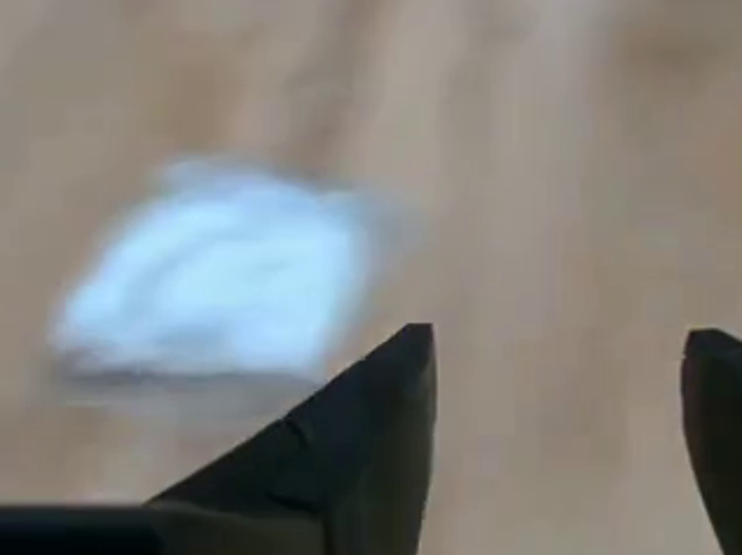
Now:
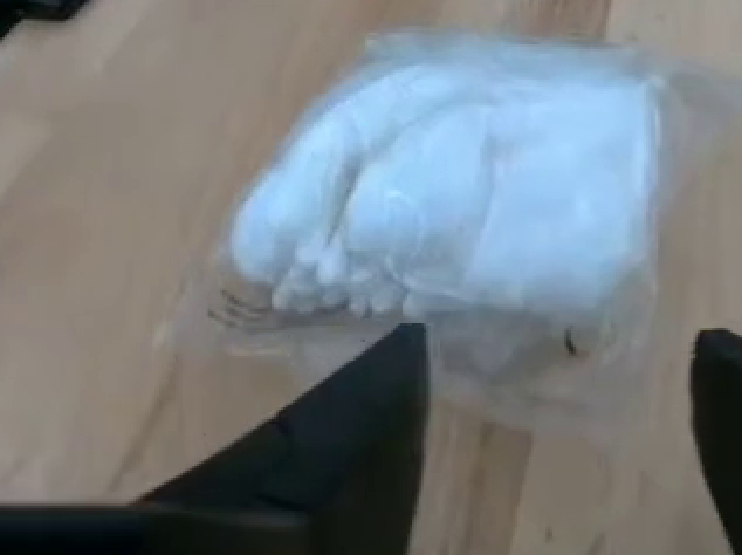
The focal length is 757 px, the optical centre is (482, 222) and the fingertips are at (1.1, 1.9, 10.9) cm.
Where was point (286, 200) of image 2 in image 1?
[112, 295]
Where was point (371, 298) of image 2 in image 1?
[165, 364]
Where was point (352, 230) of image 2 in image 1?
[152, 318]
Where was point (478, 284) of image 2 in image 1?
[231, 356]
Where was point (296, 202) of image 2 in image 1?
[118, 297]
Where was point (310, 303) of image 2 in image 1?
[127, 371]
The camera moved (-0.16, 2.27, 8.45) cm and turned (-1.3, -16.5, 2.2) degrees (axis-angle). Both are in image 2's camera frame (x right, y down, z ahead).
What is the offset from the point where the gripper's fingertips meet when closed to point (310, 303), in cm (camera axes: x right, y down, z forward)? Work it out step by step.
Match in image 1: (127, 371)
Lens distortion: small
Corrected for the turn = (127, 371) rotated by (1.3, 16.5, -2.2) degrees = (373, 350)
Parallax in x = 373 - 310 = 63 px
Pixels from centre = 373 - 482 = -109 px
Depth = (focal length * move right - pixels from centre * move ahead) / parallax = (757 * (-0.16) - (-109) * 8.45) / 63 = (-121.12 - (-921.05)) / 63 = 799.93 / 63 = 12.7 cm
Right of the camera = (x - centre x) * depth / focal length = (310 - 482) * 12.7 / 757 = -2.9 cm
Down from the camera = (y - centre y) * depth / focal length = (303 - 222) * 12.7 / 757 = 1.4 cm
Offset = (right, down, depth) - fingertips = (-2.9, 1.4, 12.7) - (1.1, 1.9, 10.9) = (-4.0, -0.5, 1.8) cm
Between the fingers? no
